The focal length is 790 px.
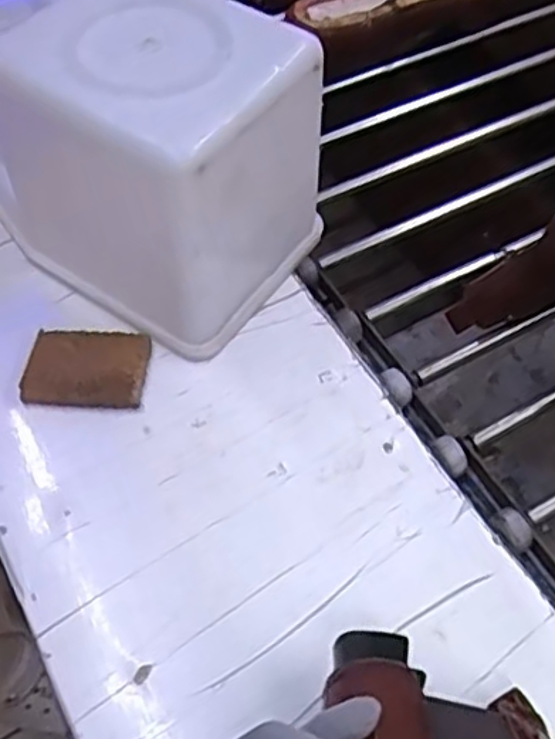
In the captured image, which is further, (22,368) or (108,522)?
(22,368)

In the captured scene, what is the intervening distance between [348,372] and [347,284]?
0.149 m

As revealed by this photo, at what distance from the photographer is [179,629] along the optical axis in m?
0.412

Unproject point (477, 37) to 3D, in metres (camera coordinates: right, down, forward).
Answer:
(0.195, -0.324, 0.747)

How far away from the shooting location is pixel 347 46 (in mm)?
678

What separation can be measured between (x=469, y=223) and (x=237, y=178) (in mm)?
296

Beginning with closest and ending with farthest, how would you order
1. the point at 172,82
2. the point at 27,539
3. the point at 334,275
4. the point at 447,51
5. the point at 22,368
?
the point at 172,82 < the point at 27,539 < the point at 22,368 < the point at 334,275 < the point at 447,51

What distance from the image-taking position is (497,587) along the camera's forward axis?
42.5 centimetres

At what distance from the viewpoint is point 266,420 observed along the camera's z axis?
1.551 ft

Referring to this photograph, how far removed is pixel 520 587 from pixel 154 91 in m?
0.320

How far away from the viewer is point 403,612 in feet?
1.373

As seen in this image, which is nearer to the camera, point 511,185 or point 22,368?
point 22,368

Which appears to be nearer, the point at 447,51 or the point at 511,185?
the point at 511,185

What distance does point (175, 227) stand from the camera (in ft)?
1.348

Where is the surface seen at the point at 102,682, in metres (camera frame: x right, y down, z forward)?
(-0.084, 0.150, 0.398)

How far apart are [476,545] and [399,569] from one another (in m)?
0.045

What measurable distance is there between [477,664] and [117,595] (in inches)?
7.28

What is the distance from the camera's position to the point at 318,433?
18.44 inches

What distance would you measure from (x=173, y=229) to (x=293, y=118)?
92mm

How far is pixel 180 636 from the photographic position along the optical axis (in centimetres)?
41.0

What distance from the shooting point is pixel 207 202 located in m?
0.396

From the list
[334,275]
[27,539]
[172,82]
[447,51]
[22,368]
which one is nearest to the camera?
[172,82]

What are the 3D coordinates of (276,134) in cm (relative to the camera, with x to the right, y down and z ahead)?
(-0.1, -12.7, 42.1)
